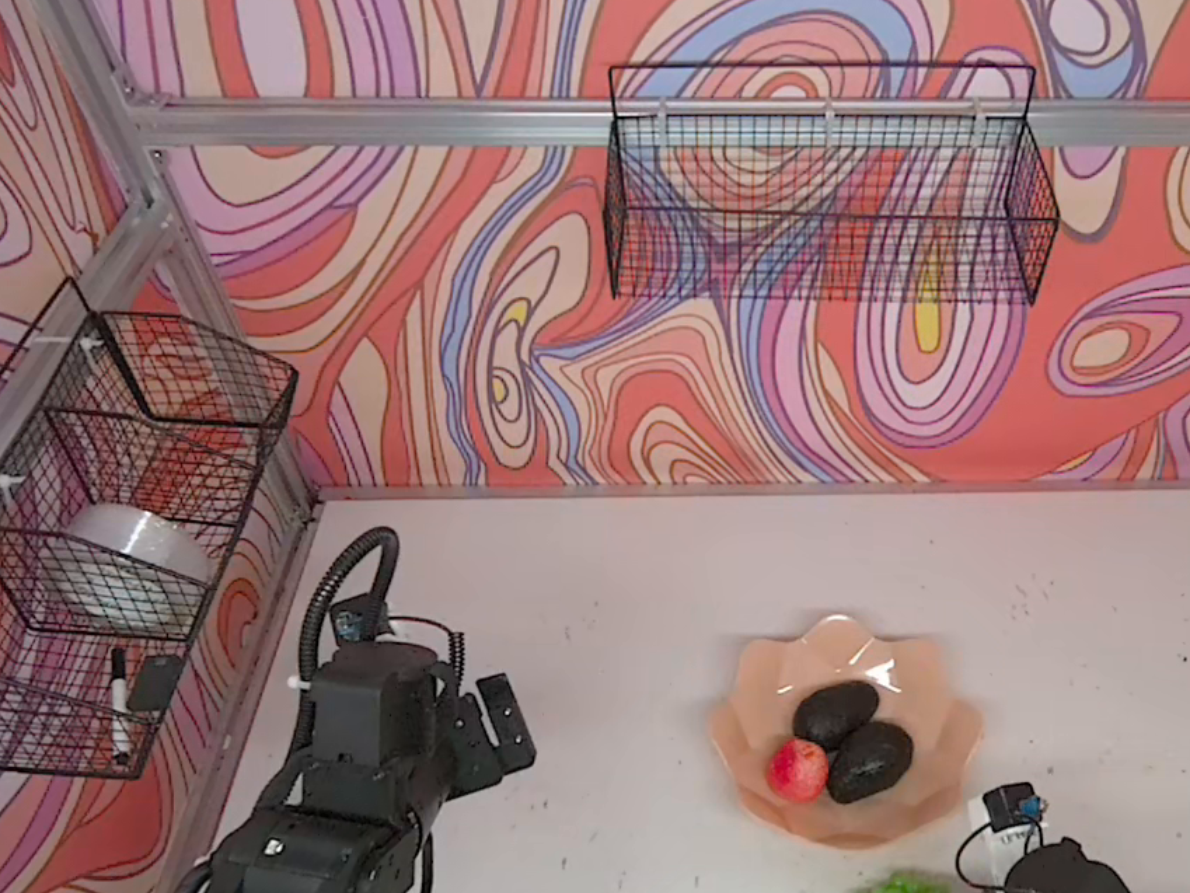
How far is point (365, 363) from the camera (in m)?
1.13
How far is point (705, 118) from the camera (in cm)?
90.0
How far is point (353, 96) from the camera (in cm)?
91.3
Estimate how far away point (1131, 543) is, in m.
1.22
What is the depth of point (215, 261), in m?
1.03
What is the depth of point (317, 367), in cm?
113.1
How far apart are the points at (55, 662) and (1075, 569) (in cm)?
98.4
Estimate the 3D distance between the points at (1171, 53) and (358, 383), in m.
0.88
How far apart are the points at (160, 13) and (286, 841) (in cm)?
74.3
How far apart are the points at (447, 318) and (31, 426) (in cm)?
43.7
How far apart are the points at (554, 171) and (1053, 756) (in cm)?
74.1
